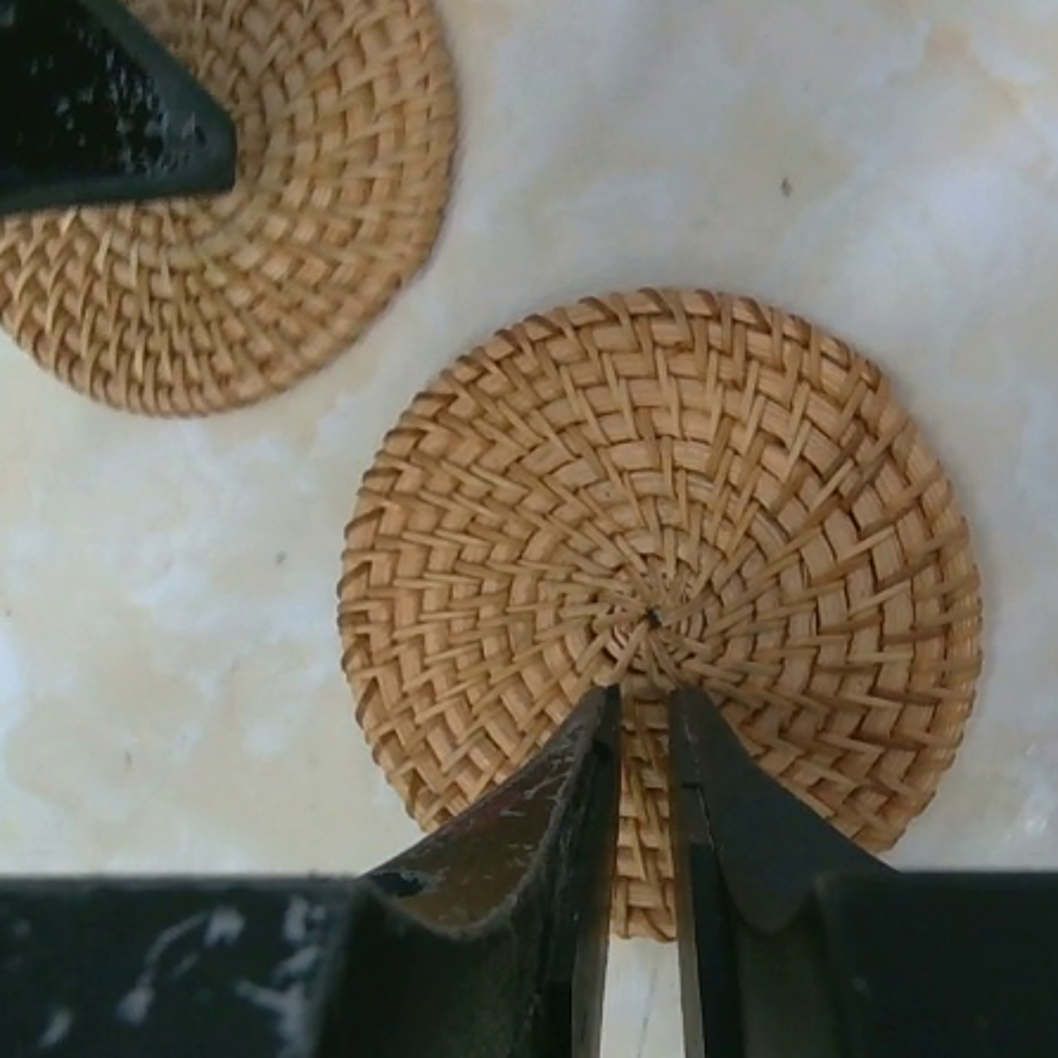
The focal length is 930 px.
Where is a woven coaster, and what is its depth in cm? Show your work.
Pixel: (658, 492)
Opposite edges: (361, 723), (948, 486)
Span in pixels = sqrt((948 - 361)^2 + (723 - 486)^2) = 633 px
Actual span: about 10.6 cm
Distance from the camera = focal length * actual span / span in pixels = 930 * 10.6 / 633 = 15.6 cm
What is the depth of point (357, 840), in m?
0.170
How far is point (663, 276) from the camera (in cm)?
15.4
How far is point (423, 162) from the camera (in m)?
0.156
